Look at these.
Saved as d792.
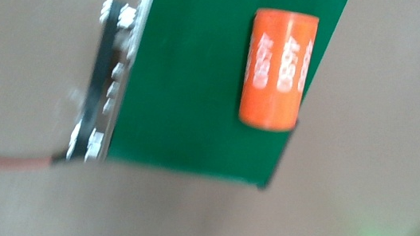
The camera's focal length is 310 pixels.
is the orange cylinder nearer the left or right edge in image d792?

right

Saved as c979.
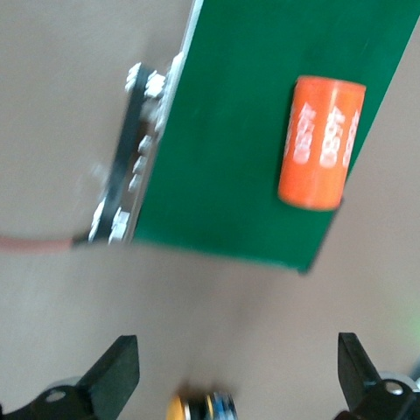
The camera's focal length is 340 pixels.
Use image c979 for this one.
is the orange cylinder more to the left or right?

right

